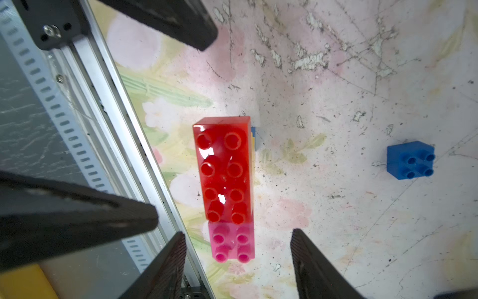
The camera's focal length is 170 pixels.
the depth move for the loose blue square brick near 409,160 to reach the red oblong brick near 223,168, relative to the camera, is closer
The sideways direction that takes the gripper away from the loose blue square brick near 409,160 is left.
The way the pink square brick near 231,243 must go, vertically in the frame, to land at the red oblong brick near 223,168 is up.
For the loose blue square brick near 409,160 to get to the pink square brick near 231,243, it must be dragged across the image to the left.
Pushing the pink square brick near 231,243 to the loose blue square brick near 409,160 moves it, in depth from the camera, farther
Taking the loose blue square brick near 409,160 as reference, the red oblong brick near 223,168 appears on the left side in the photo.
